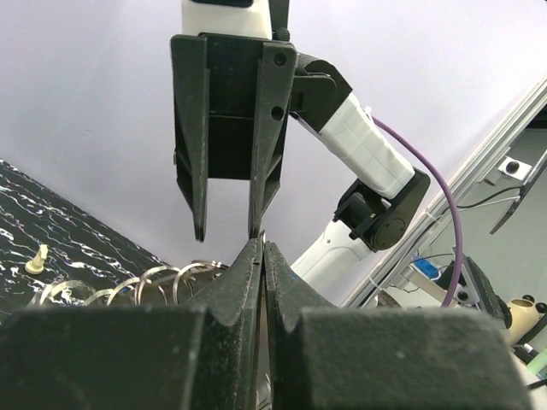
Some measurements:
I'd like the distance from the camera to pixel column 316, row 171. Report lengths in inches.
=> 30.3 inches, roughly.
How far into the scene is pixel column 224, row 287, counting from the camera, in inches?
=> It's roughly 3.6 inches from the lens.
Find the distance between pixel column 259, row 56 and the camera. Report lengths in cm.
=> Depth: 21.7 centimeters.
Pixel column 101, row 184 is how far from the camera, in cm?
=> The depth is 76.2 centimeters.
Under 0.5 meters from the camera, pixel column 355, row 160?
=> yes
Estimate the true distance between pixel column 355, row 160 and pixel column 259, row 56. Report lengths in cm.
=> Roughly 22.4 centimeters in a straight line.
